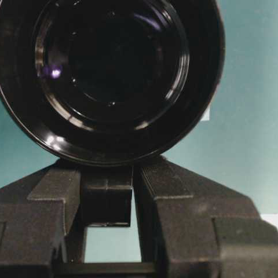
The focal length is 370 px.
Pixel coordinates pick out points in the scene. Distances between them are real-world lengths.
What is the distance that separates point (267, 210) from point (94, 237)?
9.1 cm

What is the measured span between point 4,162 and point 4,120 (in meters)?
0.022

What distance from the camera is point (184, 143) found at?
0.613 feet

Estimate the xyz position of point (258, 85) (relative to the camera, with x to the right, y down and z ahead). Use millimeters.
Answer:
(58, -26, 181)

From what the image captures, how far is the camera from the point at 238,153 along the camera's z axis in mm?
188

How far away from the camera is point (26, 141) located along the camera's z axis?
186 millimetres

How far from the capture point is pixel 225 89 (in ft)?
0.596

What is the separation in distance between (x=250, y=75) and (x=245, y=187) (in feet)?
0.186

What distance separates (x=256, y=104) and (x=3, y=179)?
0.133 m

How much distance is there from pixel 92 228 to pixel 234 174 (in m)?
0.079

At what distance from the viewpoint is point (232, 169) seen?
189 millimetres

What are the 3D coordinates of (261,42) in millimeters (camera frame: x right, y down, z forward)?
(58, -46, 178)

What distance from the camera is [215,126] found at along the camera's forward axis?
185 mm

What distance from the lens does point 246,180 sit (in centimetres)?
19.0

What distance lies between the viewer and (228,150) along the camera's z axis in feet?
0.614

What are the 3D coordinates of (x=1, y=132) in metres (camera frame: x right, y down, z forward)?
(-0.070, -0.003, 0.184)

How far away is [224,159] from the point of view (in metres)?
0.188

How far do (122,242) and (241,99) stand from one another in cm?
9.5
